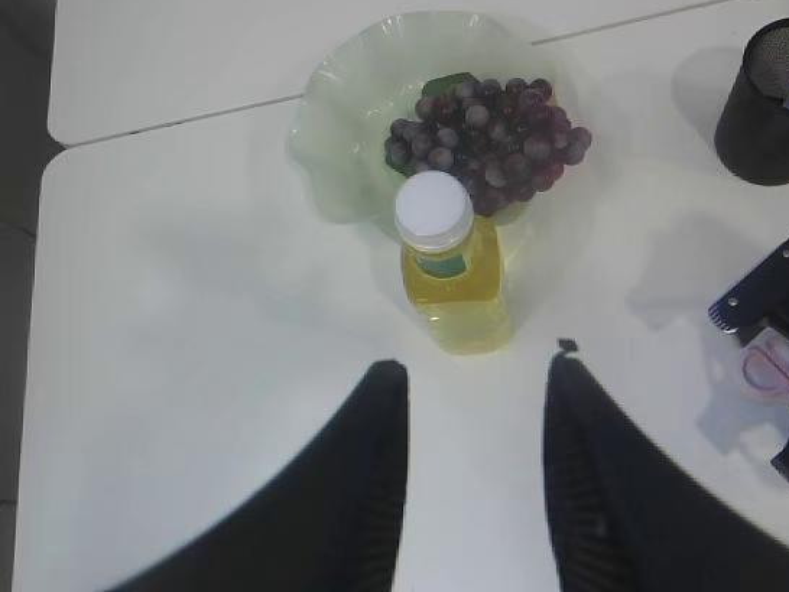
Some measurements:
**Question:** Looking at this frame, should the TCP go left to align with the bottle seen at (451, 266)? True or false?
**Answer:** True.

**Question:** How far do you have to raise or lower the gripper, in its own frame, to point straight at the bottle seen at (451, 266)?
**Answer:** Down: 0.091 m.

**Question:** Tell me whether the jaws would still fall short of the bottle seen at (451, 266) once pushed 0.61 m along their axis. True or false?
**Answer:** False.

